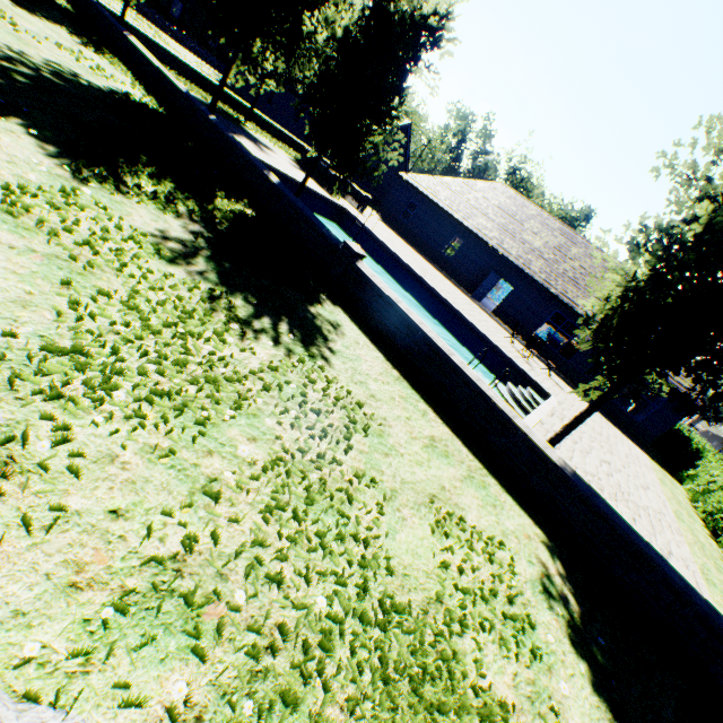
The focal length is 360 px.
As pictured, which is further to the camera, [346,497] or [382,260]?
[382,260]

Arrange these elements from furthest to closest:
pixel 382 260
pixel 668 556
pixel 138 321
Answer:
pixel 382 260
pixel 668 556
pixel 138 321

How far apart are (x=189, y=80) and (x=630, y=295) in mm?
24955

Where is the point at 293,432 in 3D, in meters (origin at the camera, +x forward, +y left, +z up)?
(3.75, 0.71, -0.73)

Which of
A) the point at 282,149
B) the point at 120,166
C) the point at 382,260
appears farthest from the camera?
the point at 282,149

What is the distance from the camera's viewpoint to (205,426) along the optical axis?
10.2ft

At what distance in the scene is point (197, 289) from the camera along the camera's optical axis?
4.68 m

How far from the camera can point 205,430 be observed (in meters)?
3.09

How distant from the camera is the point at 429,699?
8.22 ft

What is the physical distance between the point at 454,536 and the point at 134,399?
3.45 m

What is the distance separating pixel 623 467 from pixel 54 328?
51.9 feet

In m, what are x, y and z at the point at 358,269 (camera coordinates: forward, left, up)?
(7.76, 0.06, 1.98)

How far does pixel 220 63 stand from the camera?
44656 millimetres

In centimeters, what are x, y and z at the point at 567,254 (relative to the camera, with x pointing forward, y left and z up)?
(2558, -1459, 755)

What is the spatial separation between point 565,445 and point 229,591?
33.7 ft

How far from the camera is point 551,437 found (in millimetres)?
6742

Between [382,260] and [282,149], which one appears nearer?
[382,260]

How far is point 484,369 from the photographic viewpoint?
16.3 meters

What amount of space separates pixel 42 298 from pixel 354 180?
112 ft

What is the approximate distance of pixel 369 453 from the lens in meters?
4.27

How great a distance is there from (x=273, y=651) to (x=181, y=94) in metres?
14.7

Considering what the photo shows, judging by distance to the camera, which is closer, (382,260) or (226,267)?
(226,267)

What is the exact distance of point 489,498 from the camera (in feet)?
17.1
